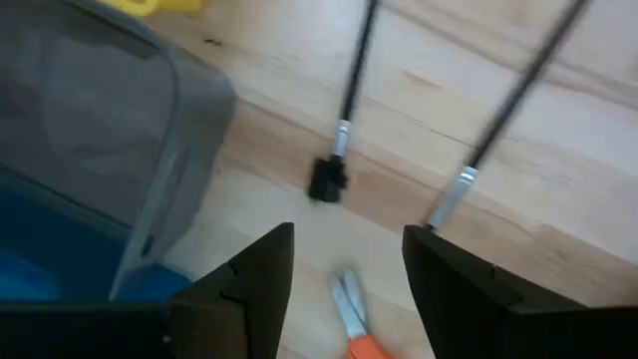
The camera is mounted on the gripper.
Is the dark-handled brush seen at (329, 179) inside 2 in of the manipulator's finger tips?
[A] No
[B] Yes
A
